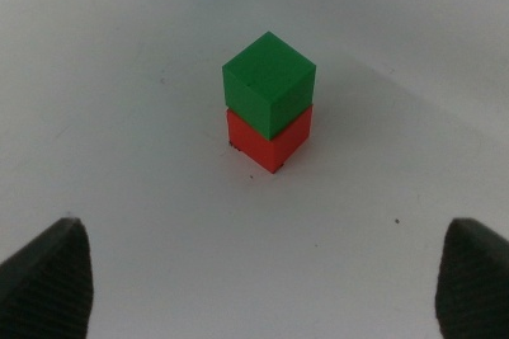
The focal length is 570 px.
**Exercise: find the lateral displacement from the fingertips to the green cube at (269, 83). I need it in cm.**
1.7 to the right

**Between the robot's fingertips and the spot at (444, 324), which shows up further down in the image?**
the spot at (444, 324)

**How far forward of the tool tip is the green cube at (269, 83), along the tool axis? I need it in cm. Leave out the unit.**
27.7

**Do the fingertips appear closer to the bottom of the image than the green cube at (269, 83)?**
yes

